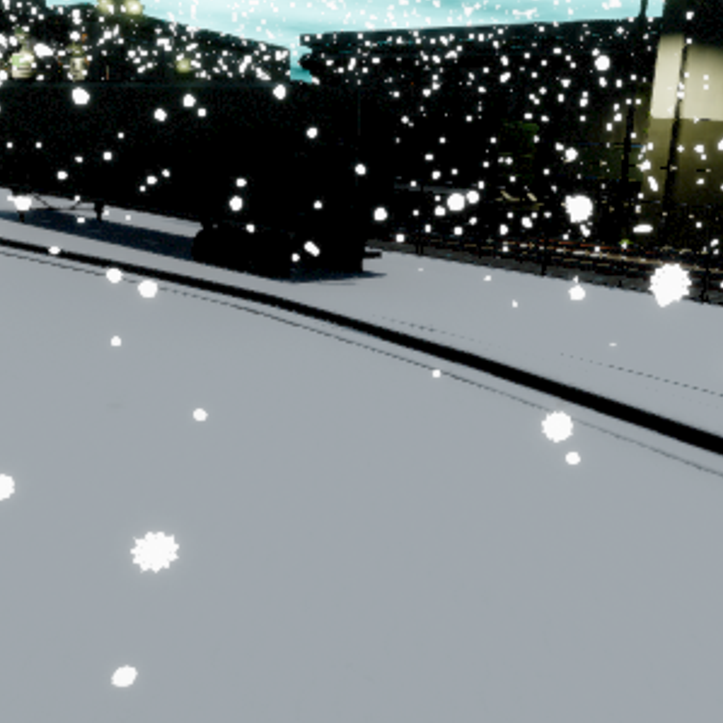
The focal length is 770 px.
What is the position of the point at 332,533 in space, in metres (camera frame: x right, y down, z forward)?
(-0.17, 1.22, 5.62)

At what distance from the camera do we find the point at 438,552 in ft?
17.5

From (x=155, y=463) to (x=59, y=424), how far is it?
140cm

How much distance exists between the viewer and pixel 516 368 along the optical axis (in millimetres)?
9477

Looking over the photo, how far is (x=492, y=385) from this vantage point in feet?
30.6

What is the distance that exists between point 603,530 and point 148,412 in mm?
4708

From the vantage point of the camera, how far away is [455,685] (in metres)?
3.98

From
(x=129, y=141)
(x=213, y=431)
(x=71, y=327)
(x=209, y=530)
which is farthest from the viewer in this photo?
(x=129, y=141)

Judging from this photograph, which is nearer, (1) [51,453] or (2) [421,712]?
(2) [421,712]

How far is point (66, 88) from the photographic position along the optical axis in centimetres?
2001

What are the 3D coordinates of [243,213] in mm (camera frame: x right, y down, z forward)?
(-2228, -2928, 15826)

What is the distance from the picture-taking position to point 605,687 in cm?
392

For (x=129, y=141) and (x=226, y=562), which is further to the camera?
(x=129, y=141)

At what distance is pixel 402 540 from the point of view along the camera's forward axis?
5520 millimetres

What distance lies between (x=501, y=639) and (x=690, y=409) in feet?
15.3

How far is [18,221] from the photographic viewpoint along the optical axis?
23324 mm

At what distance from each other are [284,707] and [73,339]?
325 inches

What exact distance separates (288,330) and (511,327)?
3451mm

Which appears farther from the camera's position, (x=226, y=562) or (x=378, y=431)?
(x=378, y=431)

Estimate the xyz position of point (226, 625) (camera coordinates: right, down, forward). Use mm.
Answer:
(-721, 1478, 4520)

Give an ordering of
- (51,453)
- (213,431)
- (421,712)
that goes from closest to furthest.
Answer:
(421,712), (51,453), (213,431)

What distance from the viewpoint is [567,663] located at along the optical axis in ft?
13.5

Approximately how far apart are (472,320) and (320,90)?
5538 millimetres
